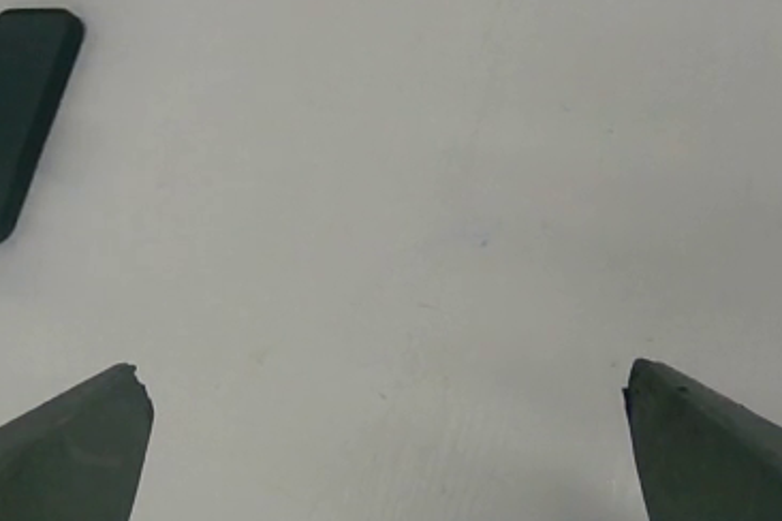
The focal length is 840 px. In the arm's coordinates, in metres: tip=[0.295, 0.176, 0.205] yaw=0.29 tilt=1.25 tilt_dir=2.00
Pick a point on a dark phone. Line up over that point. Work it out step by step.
Dark phone: at (11, 101)
Where the gripper would land: (589, 487)
Error right in the picture ≈ -0.319 m
Error up in the picture ≈ 0.237 m
Picture right, in the arm's axes = (cos(yaw), sin(yaw)) = (cos(0.29), sin(0.29)) = (0.958, 0.286)
Picture up, in the arm's axes = (-sin(yaw), cos(yaw)) = (-0.286, 0.958)
Move = error right · picture right + error up · picture up = -0.319 · (0.958, 0.286) + 0.237 · (-0.286, 0.958) = (-0.373, 0.136) m
Goal = tip + move = (0.295, 0.176) + (-0.373, 0.136) = (-0.078, 0.312) m
Length of the move = √((-0.373)² + 0.136²) = 0.397 m
Lined up before moving (within 0.02 m)? 0.397 ≥ 0.02, so no
